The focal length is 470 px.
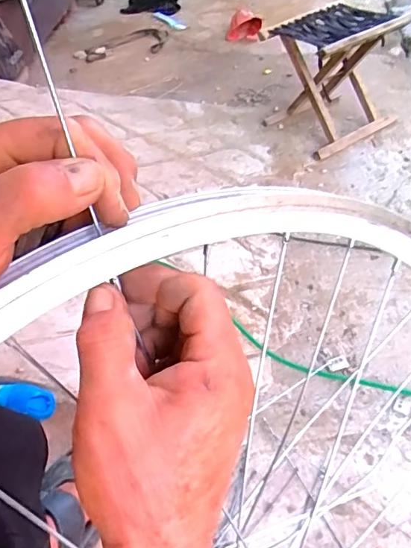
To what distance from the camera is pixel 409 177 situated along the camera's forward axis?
1.163 m

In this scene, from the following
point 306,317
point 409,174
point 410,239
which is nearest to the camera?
point 410,239

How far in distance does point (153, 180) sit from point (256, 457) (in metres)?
0.724

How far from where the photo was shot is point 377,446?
0.713 metres

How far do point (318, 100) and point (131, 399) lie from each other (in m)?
1.267

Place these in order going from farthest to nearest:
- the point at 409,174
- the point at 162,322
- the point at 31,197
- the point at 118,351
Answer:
the point at 409,174 > the point at 162,322 > the point at 118,351 > the point at 31,197

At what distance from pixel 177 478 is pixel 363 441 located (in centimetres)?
60.6

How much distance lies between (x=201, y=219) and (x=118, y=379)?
8.5 cm

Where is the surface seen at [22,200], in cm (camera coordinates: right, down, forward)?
(-7.0, -2.8, 17.9)

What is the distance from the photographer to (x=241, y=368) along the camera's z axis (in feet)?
0.680

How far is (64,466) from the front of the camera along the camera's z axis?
26.36 inches

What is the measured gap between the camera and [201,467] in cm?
19.1

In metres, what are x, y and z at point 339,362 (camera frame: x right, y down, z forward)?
(0.234, 0.154, 0.825)

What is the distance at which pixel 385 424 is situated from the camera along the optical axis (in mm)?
737

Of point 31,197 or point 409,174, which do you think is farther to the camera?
point 409,174

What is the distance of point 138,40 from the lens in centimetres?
203.1

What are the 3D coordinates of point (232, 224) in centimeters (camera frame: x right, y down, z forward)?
(1.4, -2.6, 24.1)

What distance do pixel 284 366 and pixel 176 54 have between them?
4.886 ft

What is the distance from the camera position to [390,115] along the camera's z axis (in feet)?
4.424

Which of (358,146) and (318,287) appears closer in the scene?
(318,287)

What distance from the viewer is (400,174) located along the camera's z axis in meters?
1.173

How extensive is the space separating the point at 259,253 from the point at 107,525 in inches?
34.43

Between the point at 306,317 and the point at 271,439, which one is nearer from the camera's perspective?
the point at 271,439
